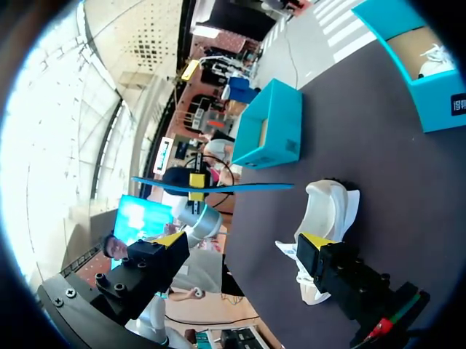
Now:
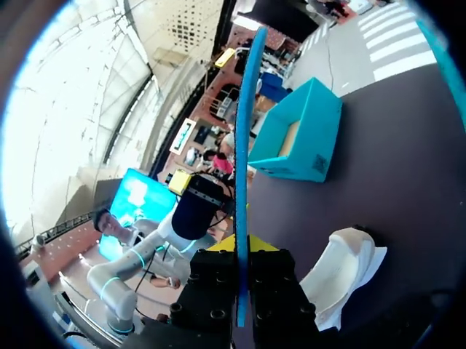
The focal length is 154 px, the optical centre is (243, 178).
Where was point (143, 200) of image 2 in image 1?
[143, 222]
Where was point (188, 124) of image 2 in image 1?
[166, 143]
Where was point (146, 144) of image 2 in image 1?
[129, 171]
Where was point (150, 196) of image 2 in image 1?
[148, 217]
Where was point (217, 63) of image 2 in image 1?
[183, 77]
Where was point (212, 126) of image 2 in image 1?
[190, 139]
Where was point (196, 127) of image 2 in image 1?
[174, 144]
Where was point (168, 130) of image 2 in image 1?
[148, 152]
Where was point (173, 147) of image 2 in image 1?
[156, 169]
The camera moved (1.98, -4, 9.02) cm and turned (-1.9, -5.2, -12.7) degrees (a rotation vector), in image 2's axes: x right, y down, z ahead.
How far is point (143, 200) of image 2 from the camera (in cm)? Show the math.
Same point in image 1: (143, 222)
Lens distortion: too large to triangulate
Depth by eye ≈ 129.9 cm
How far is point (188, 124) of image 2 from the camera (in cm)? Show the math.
Same point in image 1: (166, 143)
Lens distortion: too large to triangulate
Depth by eye ≈ 640.3 cm
